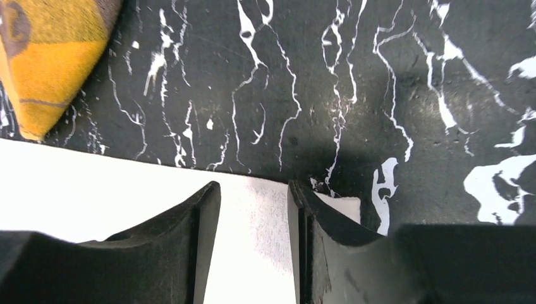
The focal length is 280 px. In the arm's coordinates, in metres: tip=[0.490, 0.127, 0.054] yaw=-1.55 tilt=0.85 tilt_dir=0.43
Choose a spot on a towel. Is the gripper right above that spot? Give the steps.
Towel: at (54, 31)
Going straight down, the gripper lands at: (278, 174)
Offset right in the picture ≈ -0.172 m
Offset up in the picture ≈ 0.105 m
Picture right, in the arm's axes = (cos(yaw), sin(yaw)) = (cos(-1.55), sin(-1.55)) = (0.021, -1.000)
Picture up, in the arm's axes = (-sin(yaw), cos(yaw)) = (1.000, 0.021)
Move = offset right * picture right + offset up * picture up = -0.172 * (0.021, -1.000) + 0.105 * (1.000, 0.021) = (0.101, 0.174) m
New position = tip + move = (0.490, 0.127) + (0.101, 0.174) = (0.591, 0.301) m
Length of the move = sqrt(0.101^2 + 0.174^2) = 0.201 m
Lined up (within 0.02 m)? 0.201 >= 0.02, so no
